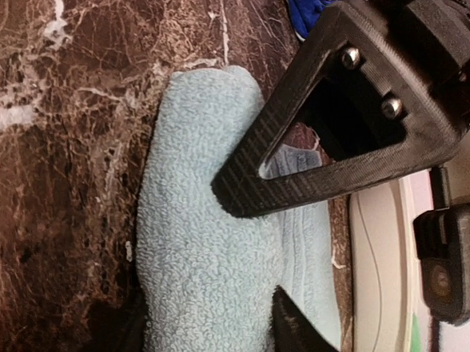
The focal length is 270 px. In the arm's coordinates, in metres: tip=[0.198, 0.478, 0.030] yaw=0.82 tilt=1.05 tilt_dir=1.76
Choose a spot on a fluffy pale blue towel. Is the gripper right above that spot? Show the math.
Fluffy pale blue towel: at (211, 266)
Going straight down, the gripper lands at: (172, 293)
Gap right in the picture: about -0.014 m, ignoring height (the point only appears right of the landing spot because of the viewpoint)
Gap up in the picture: about 0.014 m
Picture right, in the arm's axes = (cos(yaw), sin(yaw)) = (cos(0.82), sin(0.82)) = (0.682, 0.731)
Picture up, in the arm's axes = (-sin(yaw), cos(yaw)) = (-0.731, 0.682)
Move = gap right * picture right + gap up * picture up = -0.014 * (0.682, 0.731) + 0.014 * (-0.731, 0.682) = (-0.020, -0.001) m
New position = tip + move = (0.198, 0.478) + (-0.020, -0.001) = (0.178, 0.477) m
Distance to move = sqrt((-0.020)^2 + (-0.001)^2) = 0.02002 m
Lined up (within 0.02 m)? 0.02002 >= 0.02, so no
